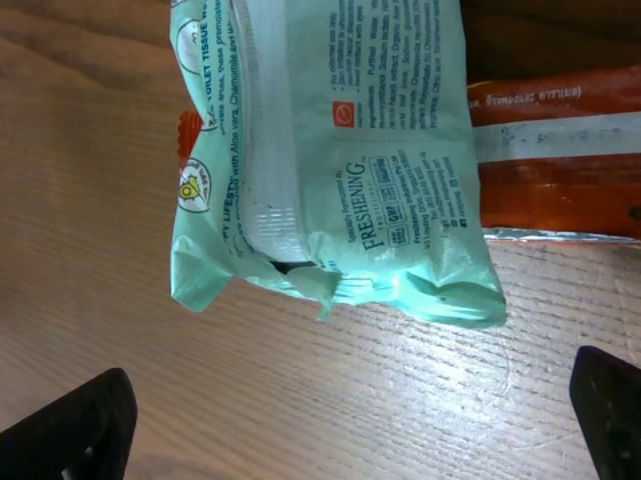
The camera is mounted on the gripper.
**Question:** How far should the end effector advance along its axis to be level with the orange snack packet at pixel (625, 151) (m)? A rough figure will do.
**Answer:** 0.02 m

**Question:** how much do we translate the arm in the plane at right angles to the fingers to target the pale green packet at pixel (327, 214)
[m] A rough figure will do.
**Answer:** 0.00 m left, 0.04 m up

**Question:** Please state the horizontal and vertical adjustment that aligns the gripper's axis with the orange snack packet at pixel (625, 151). [m] A rough figure will do.
**Answer:** 0.06 m right, 0.05 m up

